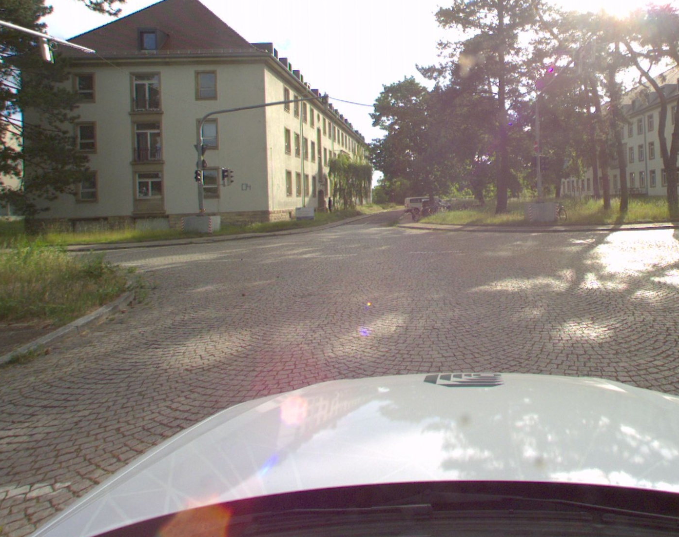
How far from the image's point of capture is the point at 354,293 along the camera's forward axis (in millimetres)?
8123

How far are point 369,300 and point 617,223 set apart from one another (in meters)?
17.2

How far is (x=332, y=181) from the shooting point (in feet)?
193

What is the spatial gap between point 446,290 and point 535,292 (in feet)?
4.88

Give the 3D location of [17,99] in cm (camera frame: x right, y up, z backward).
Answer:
(-1748, 962, -3065)

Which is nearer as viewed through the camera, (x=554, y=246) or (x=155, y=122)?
(x=554, y=246)

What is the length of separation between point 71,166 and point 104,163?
7.45 feet

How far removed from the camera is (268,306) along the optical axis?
7.76 metres

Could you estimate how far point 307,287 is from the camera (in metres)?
9.22

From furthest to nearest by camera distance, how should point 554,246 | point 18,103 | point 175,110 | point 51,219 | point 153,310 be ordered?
point 51,219, point 175,110, point 18,103, point 554,246, point 153,310

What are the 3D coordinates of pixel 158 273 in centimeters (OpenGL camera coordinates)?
(-409, -3, -1285)

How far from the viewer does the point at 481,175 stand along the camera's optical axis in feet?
199

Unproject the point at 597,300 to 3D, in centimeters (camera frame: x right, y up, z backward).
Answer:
(365, -50, -622)

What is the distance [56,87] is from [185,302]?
3586 centimetres

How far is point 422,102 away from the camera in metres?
45.3

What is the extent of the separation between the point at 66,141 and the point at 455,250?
111 feet

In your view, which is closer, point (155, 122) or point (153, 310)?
point (153, 310)

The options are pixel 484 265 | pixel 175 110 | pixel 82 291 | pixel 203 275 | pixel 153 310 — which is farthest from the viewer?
pixel 175 110

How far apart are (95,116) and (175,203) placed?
812 centimetres

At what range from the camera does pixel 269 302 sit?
800cm

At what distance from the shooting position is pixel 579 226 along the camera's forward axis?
19842mm

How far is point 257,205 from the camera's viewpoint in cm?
3611
